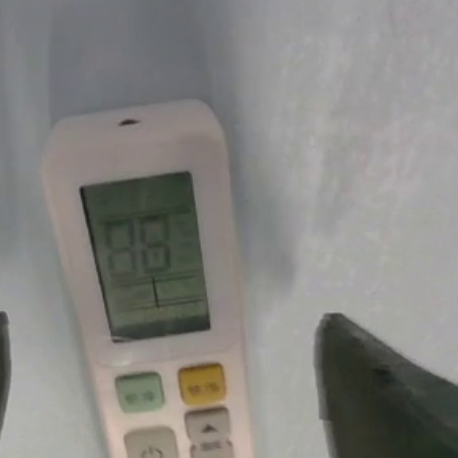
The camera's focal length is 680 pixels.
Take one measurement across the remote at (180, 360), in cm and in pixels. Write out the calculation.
True span ≈ 3.4 cm
Edge pixels: (88, 371), (243, 353)
Span in the image = √((243 - 88)² + (371 - 353)²) = 156 px
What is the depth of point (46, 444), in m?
0.19
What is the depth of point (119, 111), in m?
0.14
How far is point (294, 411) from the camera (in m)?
0.19
